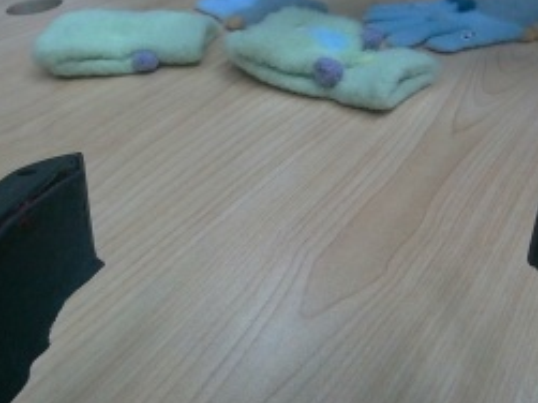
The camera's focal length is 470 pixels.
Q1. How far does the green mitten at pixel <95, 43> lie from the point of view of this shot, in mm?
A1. 293 mm

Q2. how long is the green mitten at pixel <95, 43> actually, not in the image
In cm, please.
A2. 10.7 cm

